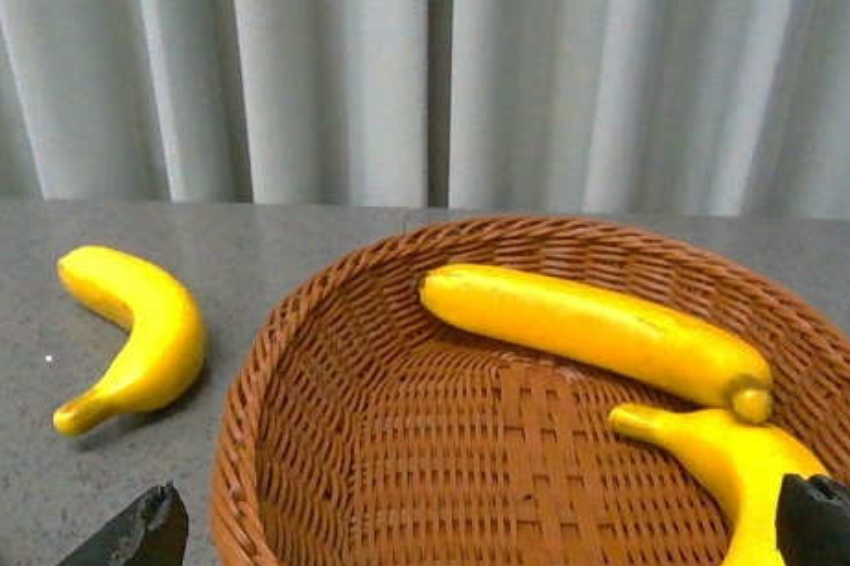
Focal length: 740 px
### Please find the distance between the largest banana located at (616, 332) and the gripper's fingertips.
roughly 28.1 centimetres

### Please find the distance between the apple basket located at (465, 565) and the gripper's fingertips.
roughly 19.2 centimetres

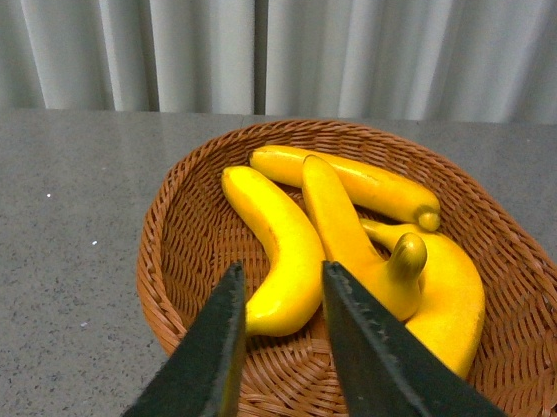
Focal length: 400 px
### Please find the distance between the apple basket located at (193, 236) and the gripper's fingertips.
roughly 22.4 centimetres

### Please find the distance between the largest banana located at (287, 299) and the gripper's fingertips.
roughly 16.4 centimetres

